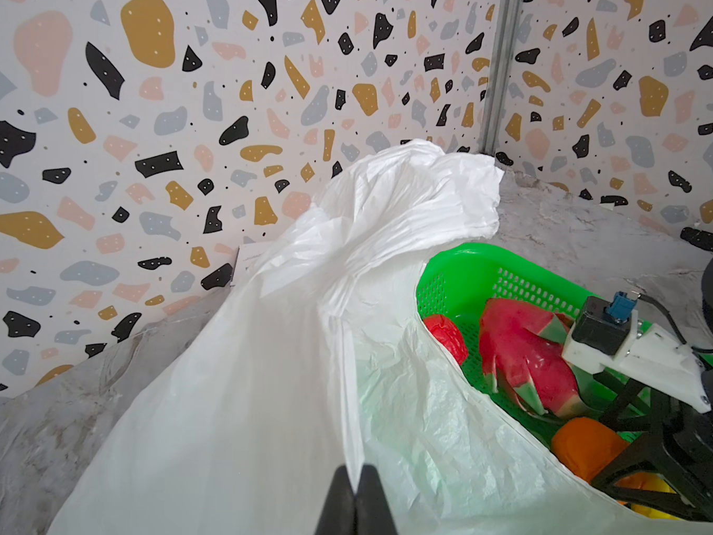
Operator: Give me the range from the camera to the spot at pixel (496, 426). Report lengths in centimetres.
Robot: Looks like 25.6 centimetres.
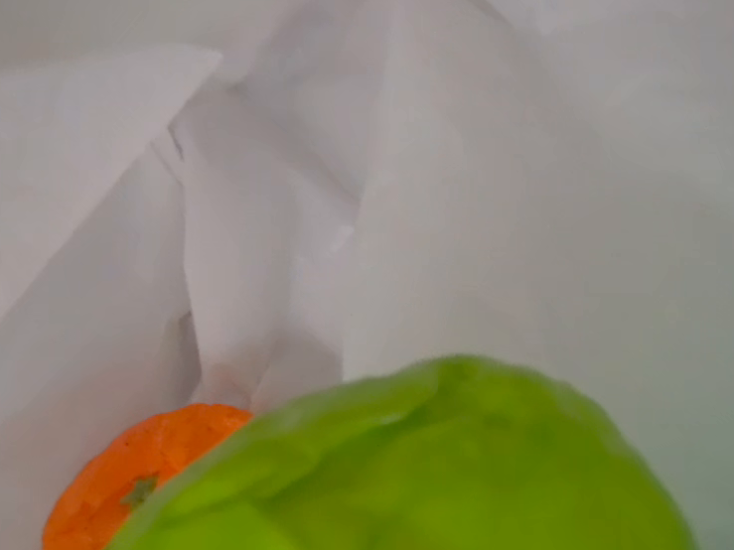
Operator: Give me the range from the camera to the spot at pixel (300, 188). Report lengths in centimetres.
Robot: Looks like 24.7 centimetres.
